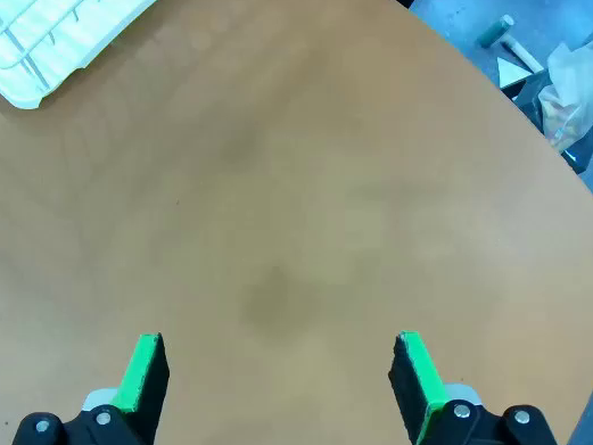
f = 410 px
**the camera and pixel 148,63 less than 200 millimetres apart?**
no

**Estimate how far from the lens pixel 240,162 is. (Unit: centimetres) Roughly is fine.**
approx. 30 centimetres

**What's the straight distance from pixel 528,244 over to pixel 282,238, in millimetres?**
approx. 224 millimetres

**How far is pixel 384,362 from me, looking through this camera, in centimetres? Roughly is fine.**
approx. 29 centimetres

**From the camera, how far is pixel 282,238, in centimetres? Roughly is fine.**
approx. 30 centimetres

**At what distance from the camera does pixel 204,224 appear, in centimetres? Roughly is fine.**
approx. 29 centimetres

